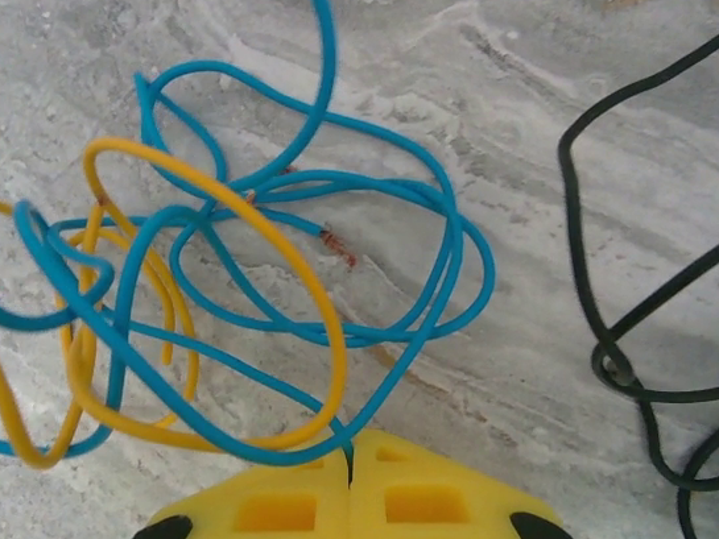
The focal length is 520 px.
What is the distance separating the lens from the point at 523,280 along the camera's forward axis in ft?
0.301

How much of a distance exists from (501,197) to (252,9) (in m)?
0.058

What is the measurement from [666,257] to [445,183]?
40 millimetres

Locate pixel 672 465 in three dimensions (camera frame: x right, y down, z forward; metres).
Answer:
(0.054, 0.034, 0.090)

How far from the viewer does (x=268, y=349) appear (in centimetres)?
9.8

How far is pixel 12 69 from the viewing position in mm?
102

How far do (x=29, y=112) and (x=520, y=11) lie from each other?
0.097m

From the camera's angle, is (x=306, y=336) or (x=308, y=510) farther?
(x=306, y=336)

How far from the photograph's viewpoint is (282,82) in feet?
0.314

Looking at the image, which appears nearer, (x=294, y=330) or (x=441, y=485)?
(x=441, y=485)

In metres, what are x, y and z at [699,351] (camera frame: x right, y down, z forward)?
(0.058, 0.014, 0.089)

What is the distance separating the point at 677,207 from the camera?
0.088m

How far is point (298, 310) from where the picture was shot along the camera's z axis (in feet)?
0.318

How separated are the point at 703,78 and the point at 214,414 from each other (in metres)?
0.106

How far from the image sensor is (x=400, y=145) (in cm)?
9.3

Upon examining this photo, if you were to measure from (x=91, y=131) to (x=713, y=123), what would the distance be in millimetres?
114

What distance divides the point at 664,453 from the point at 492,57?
7.5 centimetres

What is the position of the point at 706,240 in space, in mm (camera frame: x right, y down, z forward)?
(59, -5, 88)

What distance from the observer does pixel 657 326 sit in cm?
8.9

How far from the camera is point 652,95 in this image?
0.289 feet
